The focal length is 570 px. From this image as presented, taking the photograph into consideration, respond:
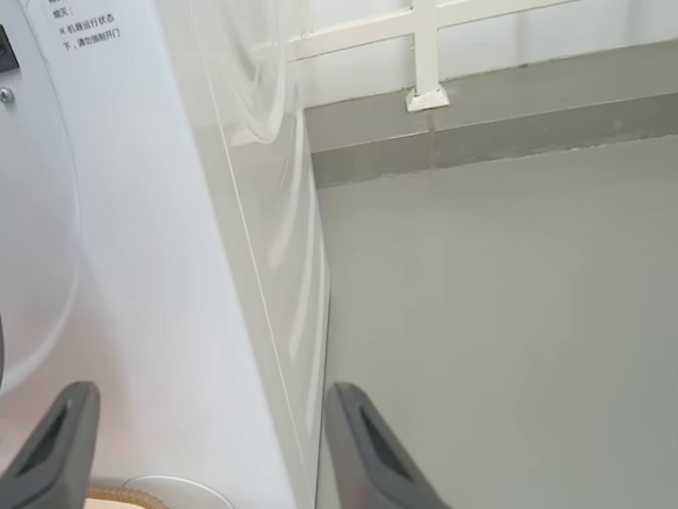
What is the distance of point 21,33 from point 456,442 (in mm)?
528

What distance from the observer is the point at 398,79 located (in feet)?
4.038

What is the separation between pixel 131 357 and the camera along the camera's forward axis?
36.7 cm

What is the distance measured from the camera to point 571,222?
0.916 meters

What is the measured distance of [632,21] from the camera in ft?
4.195

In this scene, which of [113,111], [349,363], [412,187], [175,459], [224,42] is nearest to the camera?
[113,111]

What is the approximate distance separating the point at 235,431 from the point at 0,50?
29.3cm

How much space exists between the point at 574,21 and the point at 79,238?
120.4cm

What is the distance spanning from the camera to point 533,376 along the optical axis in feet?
2.184

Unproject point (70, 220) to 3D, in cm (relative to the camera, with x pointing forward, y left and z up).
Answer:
(31.9, 16.0, 2.2)

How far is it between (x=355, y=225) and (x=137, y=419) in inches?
25.25

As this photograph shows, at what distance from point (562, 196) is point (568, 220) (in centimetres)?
7.6

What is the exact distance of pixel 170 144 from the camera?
0.286m

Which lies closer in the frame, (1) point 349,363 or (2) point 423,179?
(1) point 349,363

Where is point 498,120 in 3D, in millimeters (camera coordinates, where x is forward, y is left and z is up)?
(1112, -267, 231)

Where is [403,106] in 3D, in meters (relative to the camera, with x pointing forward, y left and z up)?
(1.190, -0.117, 0.283)

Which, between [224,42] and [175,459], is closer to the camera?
[224,42]

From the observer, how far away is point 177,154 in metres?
0.289

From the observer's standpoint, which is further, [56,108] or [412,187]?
[412,187]

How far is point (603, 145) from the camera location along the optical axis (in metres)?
1.110

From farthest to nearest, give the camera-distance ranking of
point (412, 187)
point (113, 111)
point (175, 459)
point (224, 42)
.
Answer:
point (412, 187), point (175, 459), point (224, 42), point (113, 111)

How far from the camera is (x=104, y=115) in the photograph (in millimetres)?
276

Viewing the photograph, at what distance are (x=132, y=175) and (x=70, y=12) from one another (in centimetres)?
8.4
